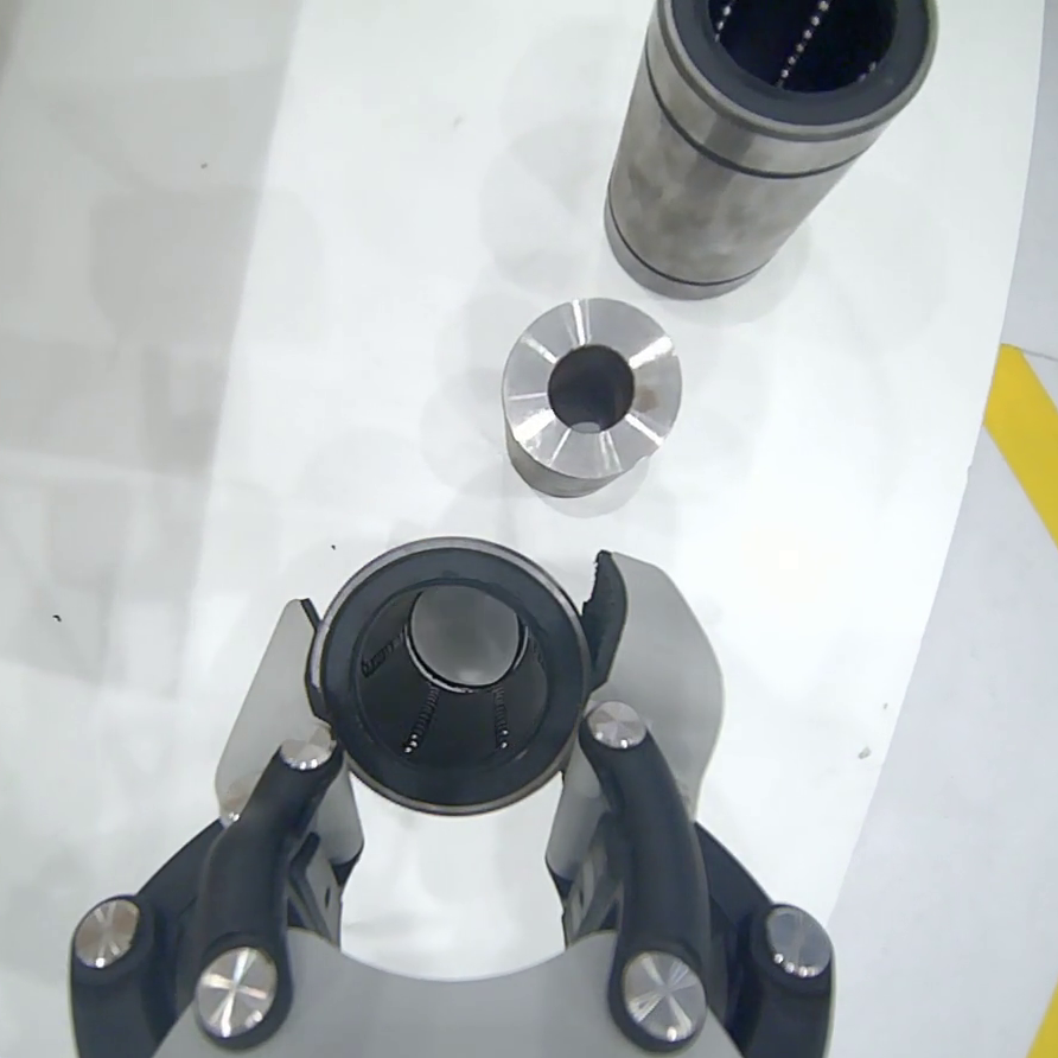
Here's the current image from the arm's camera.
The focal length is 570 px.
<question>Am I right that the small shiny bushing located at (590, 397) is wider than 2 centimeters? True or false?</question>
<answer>True.</answer>
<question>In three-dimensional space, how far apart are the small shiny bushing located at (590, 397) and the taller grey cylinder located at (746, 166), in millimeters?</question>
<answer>Around 52 millimeters.</answer>
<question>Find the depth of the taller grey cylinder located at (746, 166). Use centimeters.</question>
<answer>Around 10.3 centimeters.</answer>
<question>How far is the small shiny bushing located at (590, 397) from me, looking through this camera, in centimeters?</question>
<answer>Around 12.3 centimeters.</answer>
